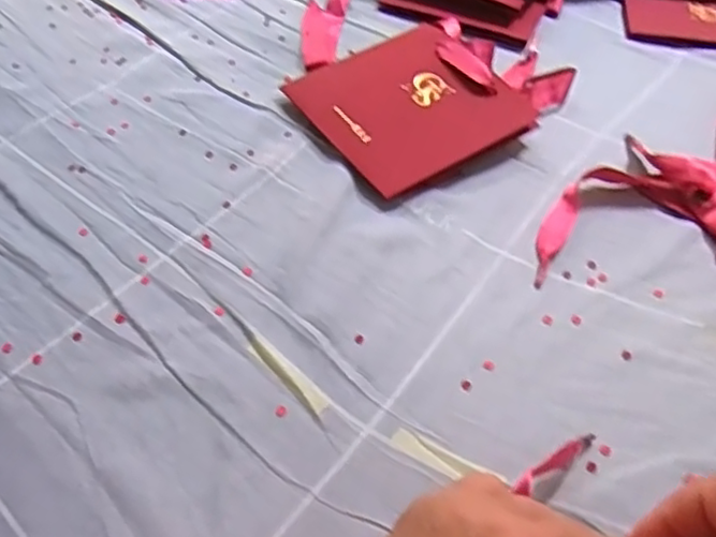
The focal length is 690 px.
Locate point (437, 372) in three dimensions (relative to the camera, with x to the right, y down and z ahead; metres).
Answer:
(0.043, 0.057, 0.384)

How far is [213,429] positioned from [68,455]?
0.237ft

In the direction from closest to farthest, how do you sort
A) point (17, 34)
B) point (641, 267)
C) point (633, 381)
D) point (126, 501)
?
point (126, 501)
point (633, 381)
point (641, 267)
point (17, 34)

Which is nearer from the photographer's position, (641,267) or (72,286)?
(72,286)

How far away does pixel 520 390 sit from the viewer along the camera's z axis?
1.256 feet

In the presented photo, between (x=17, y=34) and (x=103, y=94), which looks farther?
(x=17, y=34)

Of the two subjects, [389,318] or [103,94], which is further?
[103,94]

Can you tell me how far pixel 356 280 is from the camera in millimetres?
419

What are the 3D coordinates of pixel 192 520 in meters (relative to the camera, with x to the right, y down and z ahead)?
(-0.078, 0.119, 0.320)

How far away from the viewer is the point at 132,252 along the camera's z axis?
1.383 ft

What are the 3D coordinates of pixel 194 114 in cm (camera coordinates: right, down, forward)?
(-12.6, -12.0, 52.2)

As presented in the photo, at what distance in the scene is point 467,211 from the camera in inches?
18.50

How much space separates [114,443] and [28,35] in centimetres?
41.9

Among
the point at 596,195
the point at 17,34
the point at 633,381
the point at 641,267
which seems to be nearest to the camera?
the point at 633,381

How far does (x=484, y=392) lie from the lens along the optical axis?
0.380m

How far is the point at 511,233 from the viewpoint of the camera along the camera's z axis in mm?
462

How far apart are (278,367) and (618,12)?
1.676ft

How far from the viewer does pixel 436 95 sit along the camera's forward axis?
51.8cm

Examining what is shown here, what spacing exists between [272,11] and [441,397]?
0.421 m

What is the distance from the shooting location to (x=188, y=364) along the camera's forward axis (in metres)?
0.369

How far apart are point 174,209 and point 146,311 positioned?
8.4cm

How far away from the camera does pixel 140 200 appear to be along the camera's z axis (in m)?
0.454

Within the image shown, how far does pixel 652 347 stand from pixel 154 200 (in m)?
0.321
